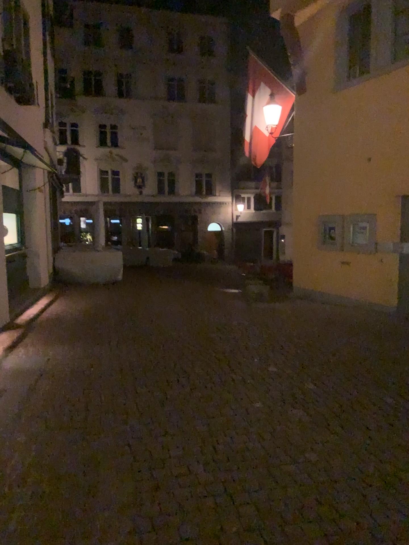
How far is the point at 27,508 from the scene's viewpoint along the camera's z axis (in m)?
2.37

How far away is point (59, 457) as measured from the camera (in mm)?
2873

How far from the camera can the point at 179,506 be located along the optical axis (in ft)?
7.93

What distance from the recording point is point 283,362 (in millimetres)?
4957

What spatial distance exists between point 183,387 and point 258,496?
1.74 metres

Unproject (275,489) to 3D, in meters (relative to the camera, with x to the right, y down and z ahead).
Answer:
(0.40, 1.27, 2.57)

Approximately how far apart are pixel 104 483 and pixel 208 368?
7.26 feet

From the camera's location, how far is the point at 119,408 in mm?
3668

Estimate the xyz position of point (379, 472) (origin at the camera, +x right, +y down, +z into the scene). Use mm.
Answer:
(1065, 1251, 2748)

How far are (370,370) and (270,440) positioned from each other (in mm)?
2001

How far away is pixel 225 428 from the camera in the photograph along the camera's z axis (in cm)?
335

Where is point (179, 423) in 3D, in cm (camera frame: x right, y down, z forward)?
(-19, 118, 341)

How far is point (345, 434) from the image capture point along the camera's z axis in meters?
3.25

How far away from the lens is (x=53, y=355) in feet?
16.4

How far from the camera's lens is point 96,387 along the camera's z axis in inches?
162
